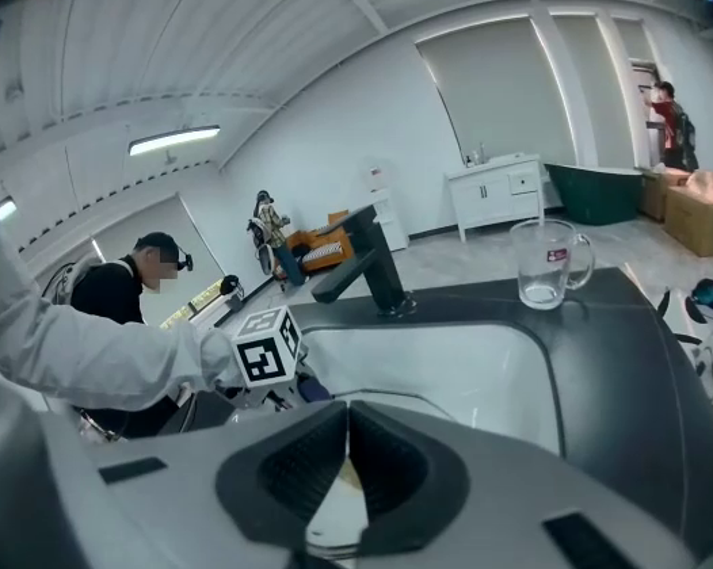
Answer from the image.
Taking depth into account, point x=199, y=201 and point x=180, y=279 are 1.54 metres apart.
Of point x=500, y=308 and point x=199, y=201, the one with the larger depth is point x=199, y=201.
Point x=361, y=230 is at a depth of 0.28 metres.
